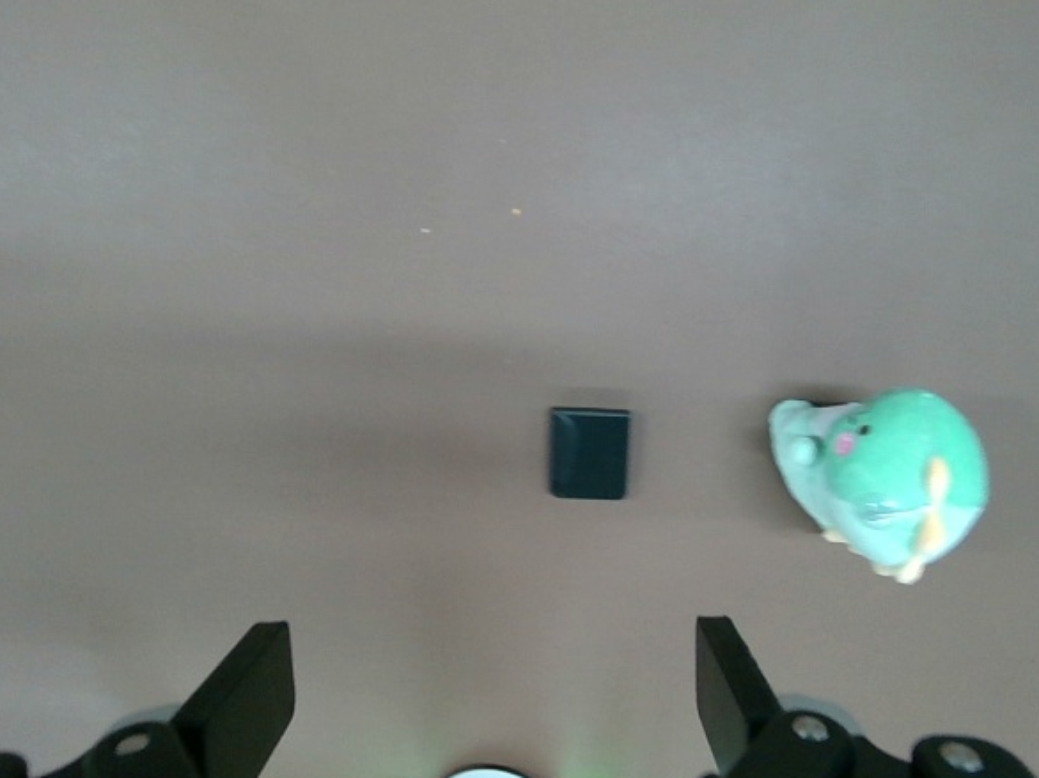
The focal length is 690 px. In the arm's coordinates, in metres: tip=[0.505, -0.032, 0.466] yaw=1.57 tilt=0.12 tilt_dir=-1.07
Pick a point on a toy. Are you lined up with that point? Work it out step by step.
Toy: pixel (887, 472)
Where the gripper would land: (576, 358)
Offset right in the picture ≈ 0.213 m
Offset up in the picture ≈ -0.051 m
Picture right, in the arm's axes = (cos(yaw), sin(yaw)) = (cos(1.57), sin(1.57)) = (0.001, 1.000)
Picture up, in the arm's axes = (-sin(yaw), cos(yaw)) = (-1.000, 0.001)
Move = offset right * picture right + offset up * picture up = 0.213 * (0.001, 1.000) + (-0.051) * (-1.000, 0.001) = (0.051, 0.213) m
New position = tip + move = (0.505, -0.032) + (0.051, 0.213) = (0.556, 0.181) m
Distance to move = sqrt(0.051^2 + 0.213^2) = 0.219 m
Lined up (within 0.02 m)? 0.219 >= 0.02, so no
